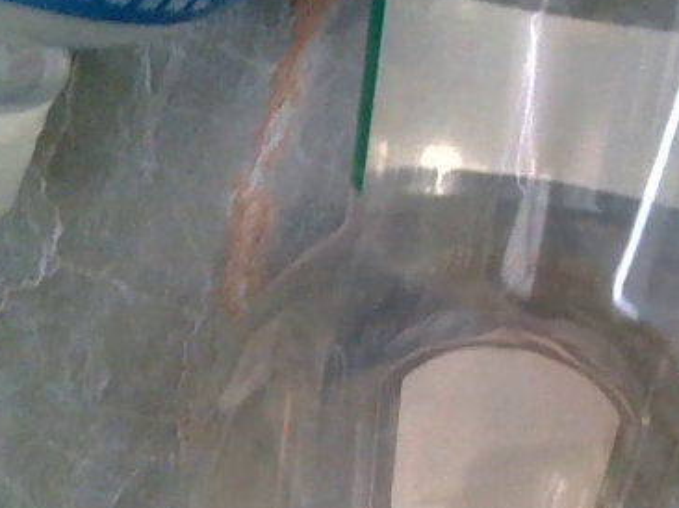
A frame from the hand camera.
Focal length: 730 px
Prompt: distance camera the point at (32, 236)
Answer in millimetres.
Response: approximately 115 millimetres

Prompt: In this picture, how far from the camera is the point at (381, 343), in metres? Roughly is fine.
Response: approximately 0.09 metres

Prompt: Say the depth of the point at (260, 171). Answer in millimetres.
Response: approximately 103 millimetres

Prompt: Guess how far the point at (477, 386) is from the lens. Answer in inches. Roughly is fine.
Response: approximately 3 inches

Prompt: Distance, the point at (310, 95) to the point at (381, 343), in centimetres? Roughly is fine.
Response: approximately 3 centimetres

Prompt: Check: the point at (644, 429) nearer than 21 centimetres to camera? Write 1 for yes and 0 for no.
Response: 1

